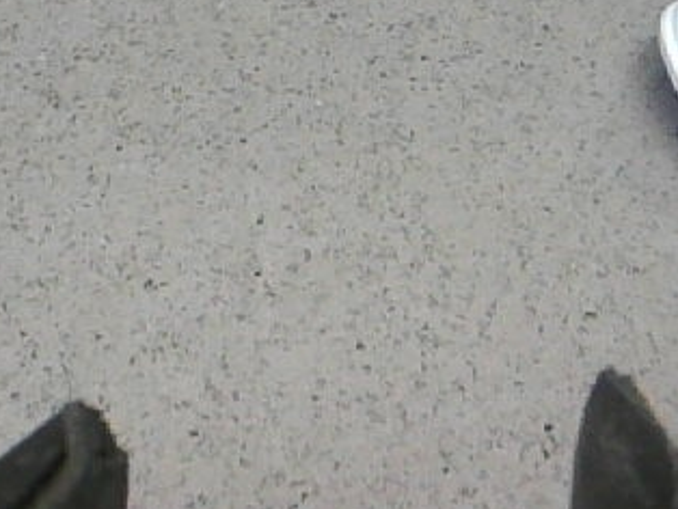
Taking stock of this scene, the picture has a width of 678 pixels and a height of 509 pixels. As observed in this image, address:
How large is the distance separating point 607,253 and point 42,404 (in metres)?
0.181

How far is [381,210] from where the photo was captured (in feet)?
1.138

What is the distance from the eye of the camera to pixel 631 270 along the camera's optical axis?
338 mm

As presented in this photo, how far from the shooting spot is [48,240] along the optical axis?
13.23 inches

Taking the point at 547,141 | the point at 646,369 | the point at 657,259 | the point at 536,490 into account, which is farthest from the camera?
the point at 547,141

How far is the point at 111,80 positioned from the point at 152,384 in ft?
0.388

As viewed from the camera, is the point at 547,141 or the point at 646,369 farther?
the point at 547,141

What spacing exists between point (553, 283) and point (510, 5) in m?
0.121

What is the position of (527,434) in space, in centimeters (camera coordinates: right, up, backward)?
(5.5, -5.2, -30.7)

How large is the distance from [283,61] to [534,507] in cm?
17.9

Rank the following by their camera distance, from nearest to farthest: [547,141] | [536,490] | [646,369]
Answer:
[536,490] < [646,369] < [547,141]

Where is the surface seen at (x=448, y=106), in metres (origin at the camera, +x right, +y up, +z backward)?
(0.038, 0.052, -0.371)

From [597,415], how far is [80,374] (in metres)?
0.222

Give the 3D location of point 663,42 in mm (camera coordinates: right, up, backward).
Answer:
(107, 70, -347)

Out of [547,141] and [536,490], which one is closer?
[536,490]

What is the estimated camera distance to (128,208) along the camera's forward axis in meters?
0.343

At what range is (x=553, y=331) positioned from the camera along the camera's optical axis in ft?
1.068

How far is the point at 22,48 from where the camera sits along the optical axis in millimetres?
378

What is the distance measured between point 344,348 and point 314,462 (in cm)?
3.7

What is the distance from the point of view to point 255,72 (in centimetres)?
37.6

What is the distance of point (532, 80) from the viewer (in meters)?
0.378

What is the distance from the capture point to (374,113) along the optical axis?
0.368 m

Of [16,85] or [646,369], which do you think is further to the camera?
[16,85]
